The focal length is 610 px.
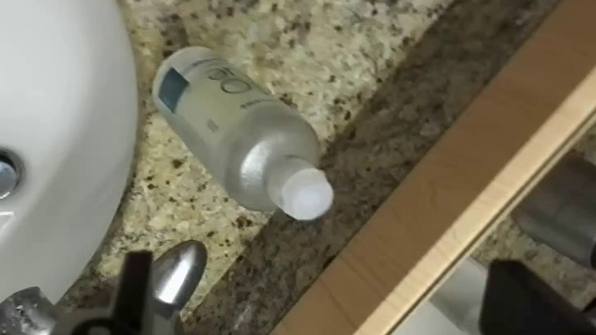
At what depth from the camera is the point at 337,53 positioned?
46.5 cm

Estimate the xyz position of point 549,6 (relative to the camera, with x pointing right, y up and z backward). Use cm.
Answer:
(16.1, 10.4, -43.1)

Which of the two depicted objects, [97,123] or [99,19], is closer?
[99,19]

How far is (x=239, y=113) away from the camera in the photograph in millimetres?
321

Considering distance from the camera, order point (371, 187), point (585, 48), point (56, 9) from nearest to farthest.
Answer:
point (56, 9), point (585, 48), point (371, 187)

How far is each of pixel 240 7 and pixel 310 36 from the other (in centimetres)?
6.1

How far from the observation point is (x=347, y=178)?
48.0 cm

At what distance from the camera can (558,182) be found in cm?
70.0

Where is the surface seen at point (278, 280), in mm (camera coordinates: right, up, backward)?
(-16, -89, -480)

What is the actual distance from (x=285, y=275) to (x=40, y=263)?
0.187m

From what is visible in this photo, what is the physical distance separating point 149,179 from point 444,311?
29.1 centimetres

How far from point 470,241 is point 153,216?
8.76 inches

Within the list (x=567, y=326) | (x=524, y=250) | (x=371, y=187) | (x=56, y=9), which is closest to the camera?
(x=567, y=326)

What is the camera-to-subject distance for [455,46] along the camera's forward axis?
0.468 meters

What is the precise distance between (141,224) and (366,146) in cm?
18.2

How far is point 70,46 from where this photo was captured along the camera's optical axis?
368mm

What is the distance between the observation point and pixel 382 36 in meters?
0.477

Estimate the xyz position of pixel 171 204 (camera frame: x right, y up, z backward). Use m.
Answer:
(-0.096, -0.028, -0.453)

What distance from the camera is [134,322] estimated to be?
0.120 meters

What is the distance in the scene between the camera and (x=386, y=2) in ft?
1.522

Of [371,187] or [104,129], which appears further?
[371,187]

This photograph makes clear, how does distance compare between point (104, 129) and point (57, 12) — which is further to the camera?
point (104, 129)

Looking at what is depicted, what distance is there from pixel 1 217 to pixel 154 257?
0.122 m
